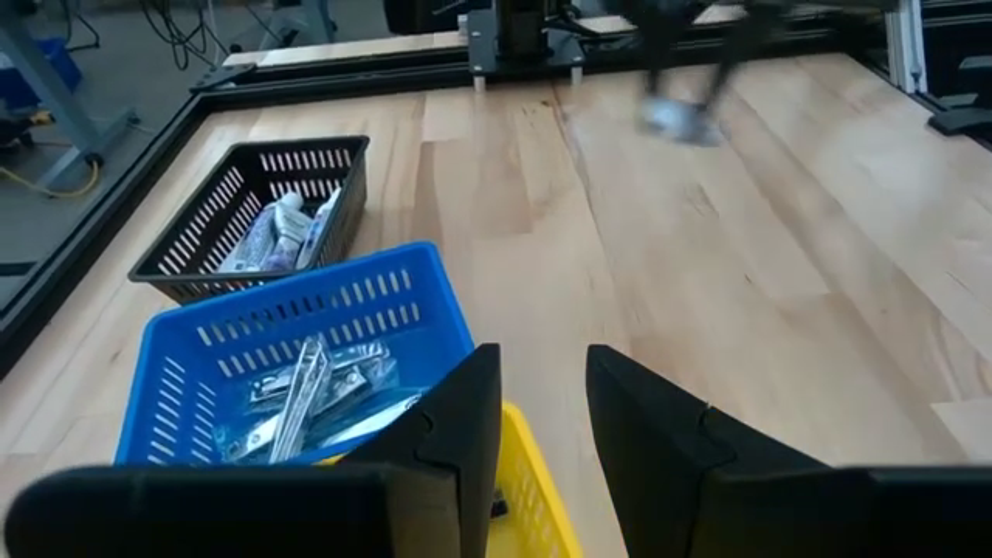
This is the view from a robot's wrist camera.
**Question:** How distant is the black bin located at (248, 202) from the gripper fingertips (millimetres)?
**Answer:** 361 millimeters in a straight line.

